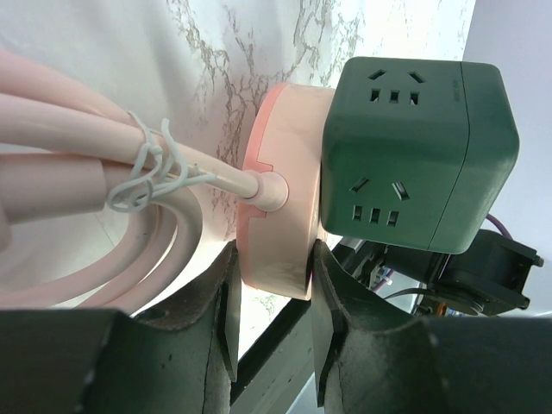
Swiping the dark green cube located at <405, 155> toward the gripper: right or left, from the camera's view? left
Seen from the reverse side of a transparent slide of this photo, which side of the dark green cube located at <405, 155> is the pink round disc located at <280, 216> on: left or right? right
